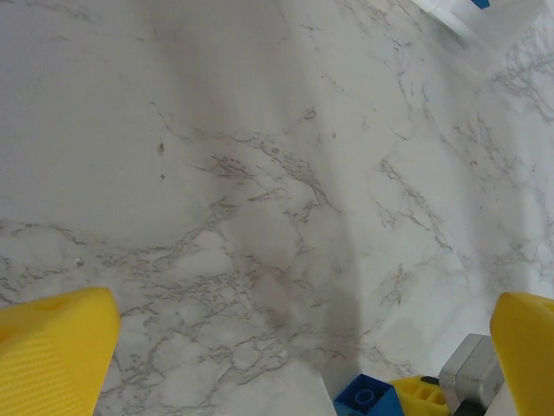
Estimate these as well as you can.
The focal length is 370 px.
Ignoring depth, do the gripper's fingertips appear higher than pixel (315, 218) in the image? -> No.
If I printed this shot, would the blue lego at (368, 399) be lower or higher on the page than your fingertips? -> The blue lego at (368, 399) is lower in the shot.
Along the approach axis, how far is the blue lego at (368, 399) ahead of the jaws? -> Around 3.5 inches forward.
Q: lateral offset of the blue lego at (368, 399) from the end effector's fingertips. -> Roughly 1.8 inches to the right.
